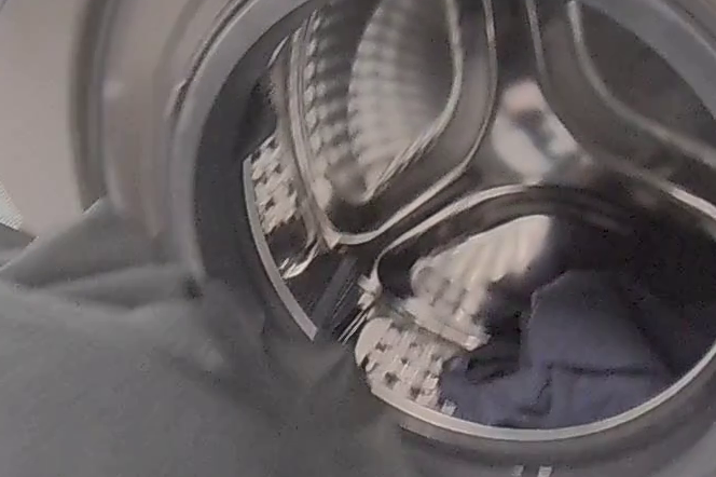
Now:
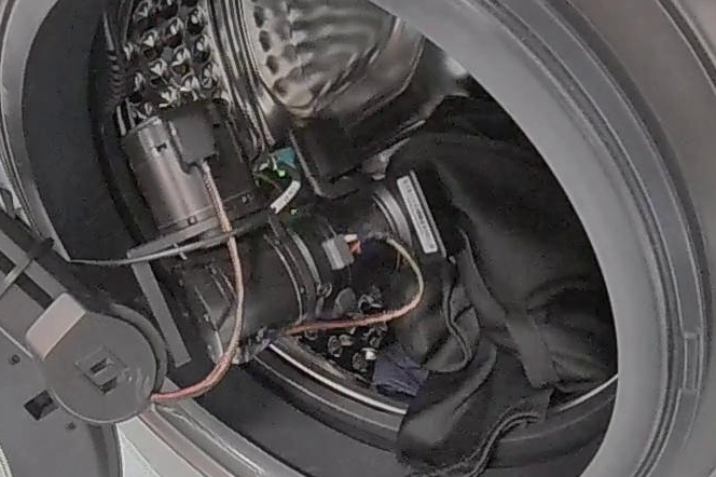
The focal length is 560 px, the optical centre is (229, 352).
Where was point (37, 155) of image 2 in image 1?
[198, 175]
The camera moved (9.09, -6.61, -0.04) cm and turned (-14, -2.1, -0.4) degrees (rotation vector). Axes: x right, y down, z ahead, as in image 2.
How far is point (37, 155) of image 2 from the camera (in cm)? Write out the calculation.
Same point in image 1: (198, 175)
Lens distortion: too large to triangulate
Depth by eye ≈ 26.4 cm
